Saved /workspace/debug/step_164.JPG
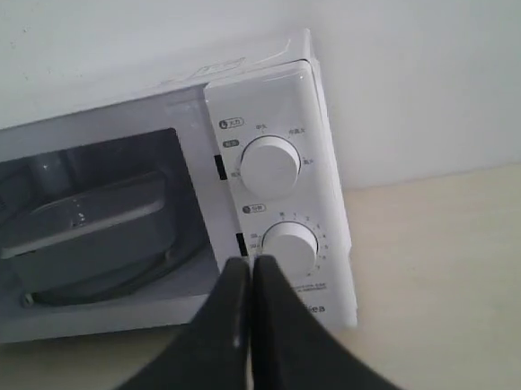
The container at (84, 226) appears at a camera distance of 488mm.
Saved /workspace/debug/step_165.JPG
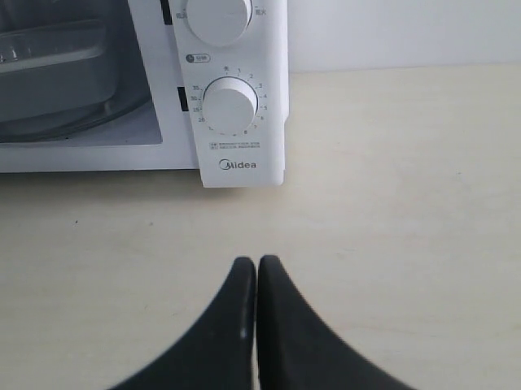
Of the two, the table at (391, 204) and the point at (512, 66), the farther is the point at (512, 66).
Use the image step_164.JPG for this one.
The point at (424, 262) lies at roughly 501mm from the camera.
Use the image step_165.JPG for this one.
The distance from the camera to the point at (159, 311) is 310mm.
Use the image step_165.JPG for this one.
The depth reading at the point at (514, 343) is 272mm.
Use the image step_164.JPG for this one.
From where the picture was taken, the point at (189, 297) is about 452mm away.
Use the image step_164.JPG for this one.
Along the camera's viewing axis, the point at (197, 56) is 574mm out.
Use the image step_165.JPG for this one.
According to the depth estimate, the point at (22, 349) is 292mm from the camera.
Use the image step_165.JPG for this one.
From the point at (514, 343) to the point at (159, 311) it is 251mm.
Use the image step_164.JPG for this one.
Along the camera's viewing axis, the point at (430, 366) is 375mm out.
